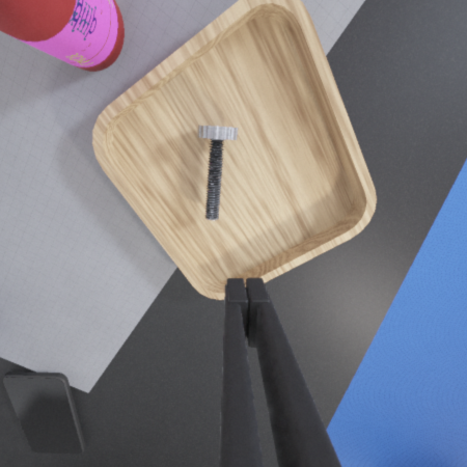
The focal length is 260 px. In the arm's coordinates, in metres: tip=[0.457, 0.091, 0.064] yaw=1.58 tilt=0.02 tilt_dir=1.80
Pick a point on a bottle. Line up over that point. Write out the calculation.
Bottle: at (42, 4)
Spot straight below the gripper: (225, 206)
Gap right in the image ≈ -0.079 m
Gap up in the image ≈ 0.110 m
Image right, in the arm's axes = (cos(yaw), sin(yaw)) = (cos(1.58), sin(1.58)) = (-0.009, 1.000)
Image up, in the arm's axes = (-sin(yaw), cos(yaw)) = (-1.000, -0.009)
Move = gap right × image right + gap up × image up = -0.079 × (-0.009, 1.000) + 0.110 × (-1.000, -0.009) = (-0.109, -0.080) m
Goal = tip + move = (0.457, 0.091) + (-0.109, -0.080) = (0.348, 0.011) m
Distance to move = √((-0.109)² + (-0.080)²) = 0.135 m
Lined up already (within 0.02 m)? 0.135 ≥ 0.02, so no
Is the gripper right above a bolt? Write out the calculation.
Bolt: at (215, 165)
Spot straight below the gripper: (225, 206)
Gap right in the image ≈ -0.009 m
Gap up in the image ≈ 0.037 m
Image right, in the arm's axes = (cos(yaw), sin(yaw)) = (cos(1.58), sin(1.58)) = (-0.009, 1.000)
Image up, in the arm's axes = (-sin(yaw), cos(yaw)) = (-1.000, -0.009)
Move = gap right × image right + gap up × image up = -0.009 × (-0.009, 1.000) + 0.037 × (-1.000, -0.009) = (-0.037, -0.009) m
Goal = tip + move = (0.457, 0.091) + (-0.037, -0.009) = (0.420, 0.082) m
Distance to move = √((-0.037)² + (-0.009)²) = 0.038 m
Lined up (within 0.02 m)? 0.038 ≥ 0.02, so no
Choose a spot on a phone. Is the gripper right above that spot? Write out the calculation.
Phone: at (46, 411)
Spot straight below the gripper: (225, 206)
Gap right in the image ≈ -0.230 m
Gap up in the image ≈ -0.259 m
Image right, in the arm's axes = (cos(yaw), sin(yaw)) = (cos(1.58), sin(1.58)) = (-0.009, 1.000)
Image up, in the arm's axes = (-sin(yaw), cos(yaw)) = (-1.000, -0.009)
Move = gap right × image right + gap up × image up = -0.230 × (-0.009, 1.000) + (-0.259) × (-1.000, -0.009) = (0.261, -0.228) m
Goal = tip + move = (0.457, 0.091) + (0.261, -0.228) = (0.718, -0.137) m
Distance to move = √(0.261² + (-0.228)²) = 0.347 m
Lined up (within 0.02 m)? 0.347 ≥ 0.02, so no
